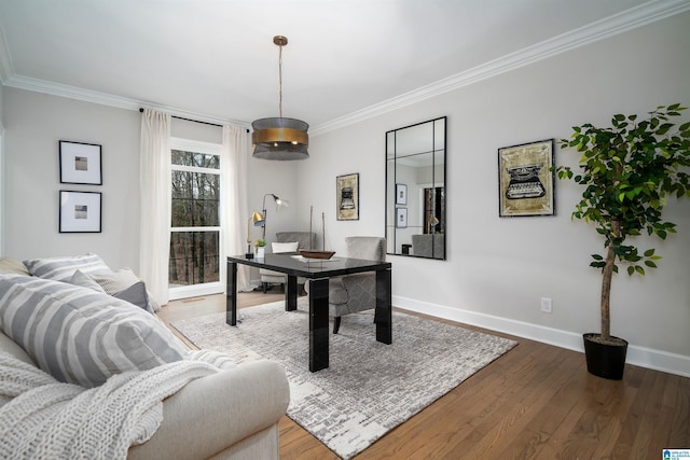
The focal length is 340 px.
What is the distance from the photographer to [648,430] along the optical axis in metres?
1.75

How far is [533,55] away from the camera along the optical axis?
303cm

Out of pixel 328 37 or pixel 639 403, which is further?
pixel 328 37

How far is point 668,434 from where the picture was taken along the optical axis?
5.60 feet

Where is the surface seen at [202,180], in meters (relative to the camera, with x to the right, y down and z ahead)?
(-2.09, -0.73, 4.94)

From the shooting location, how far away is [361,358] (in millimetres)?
2631

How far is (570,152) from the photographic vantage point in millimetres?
2842

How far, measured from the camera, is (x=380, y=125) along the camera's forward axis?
4465 millimetres

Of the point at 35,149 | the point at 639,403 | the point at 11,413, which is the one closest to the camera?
the point at 11,413

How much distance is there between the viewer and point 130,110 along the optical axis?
423cm

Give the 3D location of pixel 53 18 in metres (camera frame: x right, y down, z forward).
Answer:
(-2.21, -1.60, 2.55)

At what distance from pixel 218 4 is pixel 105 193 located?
287 cm

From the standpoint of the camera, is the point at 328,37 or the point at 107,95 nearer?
the point at 328,37

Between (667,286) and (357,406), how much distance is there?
238 centimetres

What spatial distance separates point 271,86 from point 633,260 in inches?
143

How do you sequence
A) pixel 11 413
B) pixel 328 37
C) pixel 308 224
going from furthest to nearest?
pixel 308 224, pixel 328 37, pixel 11 413

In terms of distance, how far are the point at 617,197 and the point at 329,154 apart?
12.4 ft

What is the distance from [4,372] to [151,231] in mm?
3907

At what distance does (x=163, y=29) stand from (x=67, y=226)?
257 centimetres

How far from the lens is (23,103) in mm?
3602

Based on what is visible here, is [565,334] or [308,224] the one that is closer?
[565,334]

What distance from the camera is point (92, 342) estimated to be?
2.79 feet

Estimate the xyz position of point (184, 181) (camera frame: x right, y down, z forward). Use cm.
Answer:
(-228, -69, 479)
